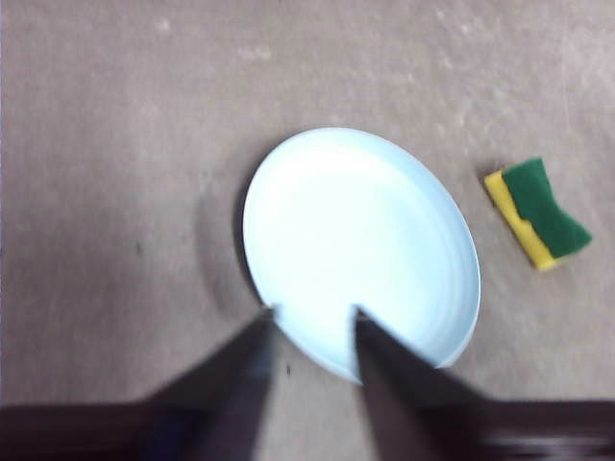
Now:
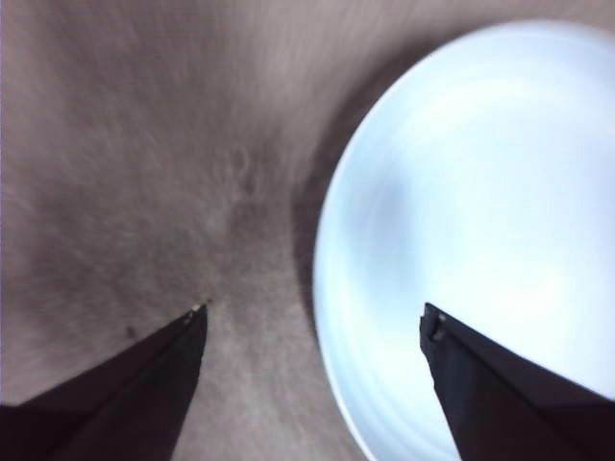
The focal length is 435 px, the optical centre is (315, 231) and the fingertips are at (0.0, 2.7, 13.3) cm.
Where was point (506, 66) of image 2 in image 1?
[330, 149]
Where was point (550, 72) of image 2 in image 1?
[353, 153]
